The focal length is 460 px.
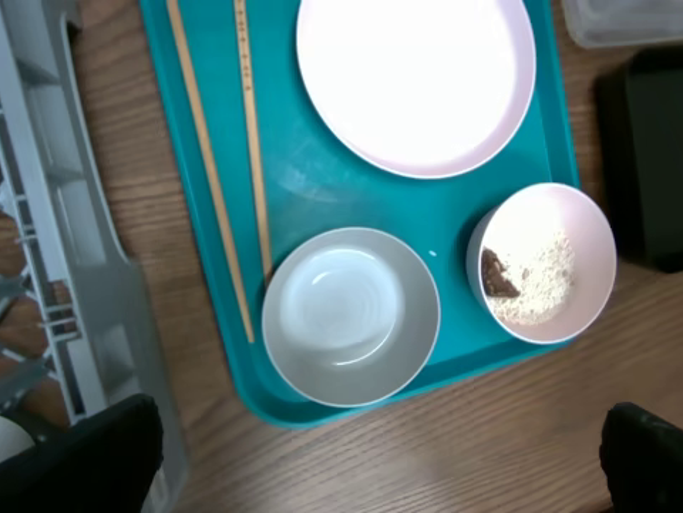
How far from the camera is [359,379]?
334 mm

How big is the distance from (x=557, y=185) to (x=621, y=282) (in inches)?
5.54

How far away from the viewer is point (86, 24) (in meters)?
0.318

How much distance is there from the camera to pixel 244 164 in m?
0.335

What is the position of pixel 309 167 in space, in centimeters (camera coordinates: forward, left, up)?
(34.4, 2.3, 6.5)

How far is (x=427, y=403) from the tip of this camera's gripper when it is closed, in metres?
0.298

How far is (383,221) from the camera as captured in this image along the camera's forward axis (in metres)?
0.357

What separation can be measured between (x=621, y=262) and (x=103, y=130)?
430mm

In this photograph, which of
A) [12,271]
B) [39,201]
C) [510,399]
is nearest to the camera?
[39,201]

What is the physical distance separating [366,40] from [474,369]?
10.48 inches

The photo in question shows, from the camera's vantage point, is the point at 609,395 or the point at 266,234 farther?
the point at 609,395

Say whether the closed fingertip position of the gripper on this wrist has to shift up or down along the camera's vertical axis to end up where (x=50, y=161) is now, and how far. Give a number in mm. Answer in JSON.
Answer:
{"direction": "up", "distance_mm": 83}

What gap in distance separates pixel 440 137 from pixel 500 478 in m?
0.292

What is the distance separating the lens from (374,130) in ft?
1.133

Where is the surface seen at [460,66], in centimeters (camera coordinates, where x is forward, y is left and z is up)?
(35.7, -9.4, 15.0)

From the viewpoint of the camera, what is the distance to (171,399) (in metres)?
0.332

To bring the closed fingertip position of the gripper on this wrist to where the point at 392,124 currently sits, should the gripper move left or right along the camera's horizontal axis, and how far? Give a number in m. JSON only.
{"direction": "right", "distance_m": 0.031}

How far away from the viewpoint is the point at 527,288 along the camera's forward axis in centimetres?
36.0

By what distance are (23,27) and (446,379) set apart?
34.1 cm

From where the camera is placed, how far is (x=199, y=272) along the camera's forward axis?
33.8 cm

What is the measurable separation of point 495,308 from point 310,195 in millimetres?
168

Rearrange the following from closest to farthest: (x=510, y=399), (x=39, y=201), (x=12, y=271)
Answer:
(x=39, y=201) < (x=12, y=271) < (x=510, y=399)

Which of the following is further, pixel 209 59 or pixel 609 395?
pixel 609 395

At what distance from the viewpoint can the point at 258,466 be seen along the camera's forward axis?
0.350 meters

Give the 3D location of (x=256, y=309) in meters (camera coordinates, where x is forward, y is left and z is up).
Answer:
(0.340, 0.060, -0.038)

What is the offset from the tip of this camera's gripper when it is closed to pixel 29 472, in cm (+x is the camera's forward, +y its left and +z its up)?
(-2.8, 5.0, 0.5)

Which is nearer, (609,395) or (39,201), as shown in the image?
(39,201)
